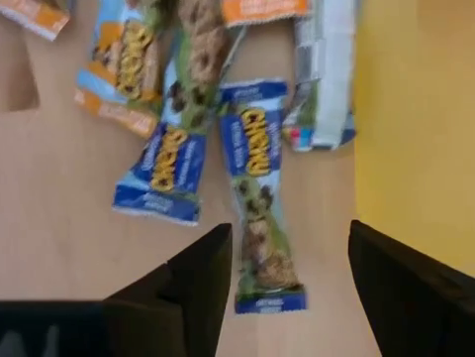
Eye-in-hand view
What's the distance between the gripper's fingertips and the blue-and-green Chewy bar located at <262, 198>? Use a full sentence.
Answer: Measured at the fingertips, my distance to the blue-and-green Chewy bar located at <262, 198> is 0.058 m.
